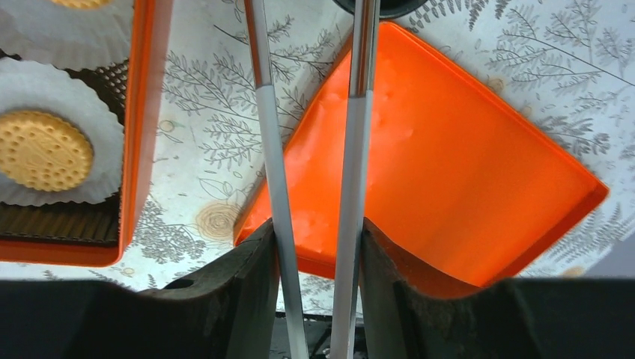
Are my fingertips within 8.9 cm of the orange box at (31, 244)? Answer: No.
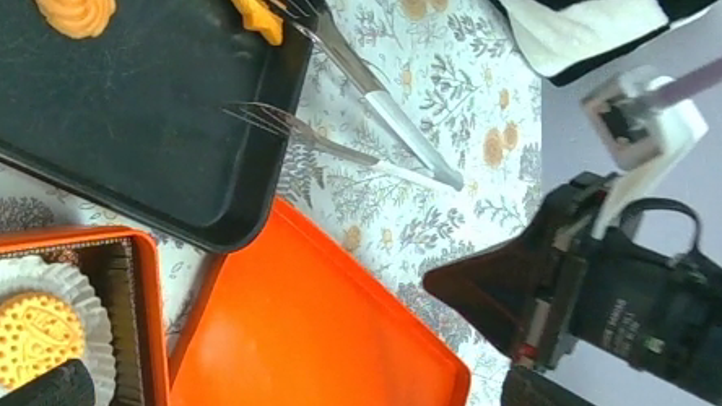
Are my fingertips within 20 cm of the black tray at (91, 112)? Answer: No.
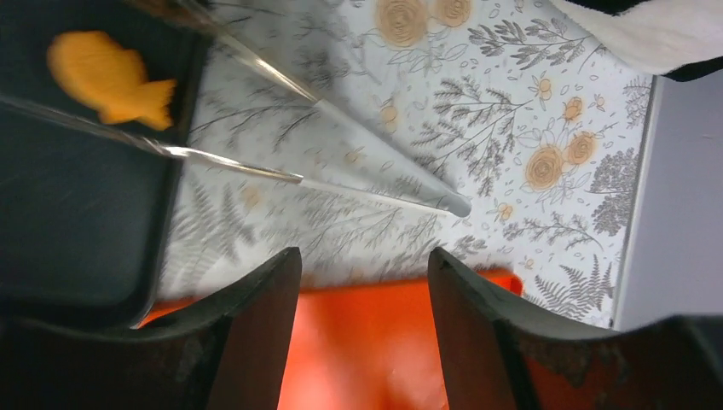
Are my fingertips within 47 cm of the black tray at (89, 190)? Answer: Yes.
